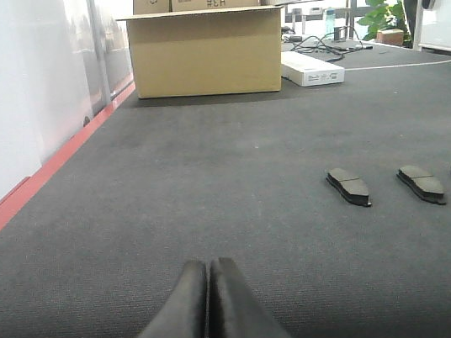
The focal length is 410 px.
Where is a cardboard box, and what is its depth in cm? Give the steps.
Location: (205, 53)
Edge pixels: (131, 56), (280, 48)
Size in the image = sqrt((280 - 131)^2 + (56 - 48)^2) = 149 px
Real size: about 44.8 cm
Depth = focal length * real size / size in the image = 410 * 44.8 / 149 = 123.3 cm
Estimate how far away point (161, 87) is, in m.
1.312
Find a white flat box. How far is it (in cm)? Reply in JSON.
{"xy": [312, 69], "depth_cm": 137.4}
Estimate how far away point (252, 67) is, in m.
1.274
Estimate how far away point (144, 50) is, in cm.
126.5
